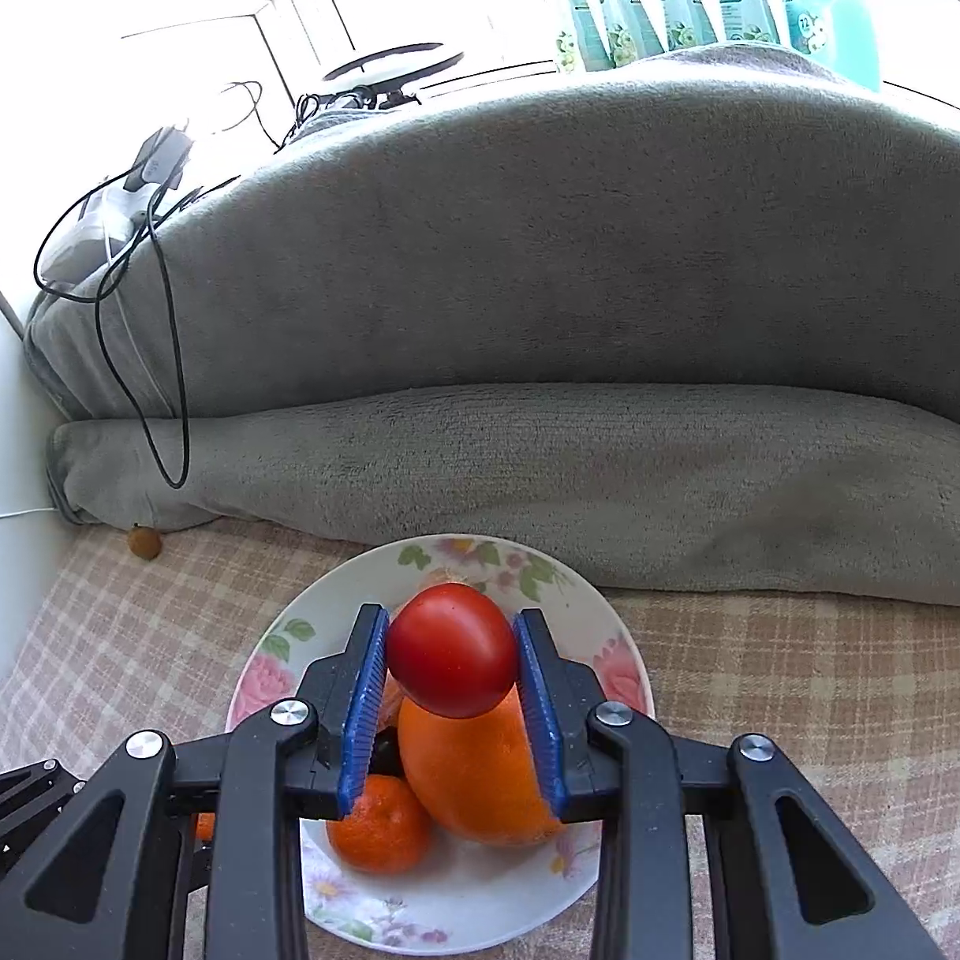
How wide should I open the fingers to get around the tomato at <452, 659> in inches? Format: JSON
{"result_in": 1.2}
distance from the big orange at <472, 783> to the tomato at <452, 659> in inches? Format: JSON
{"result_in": 2.0}
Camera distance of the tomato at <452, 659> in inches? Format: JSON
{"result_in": 4.0}
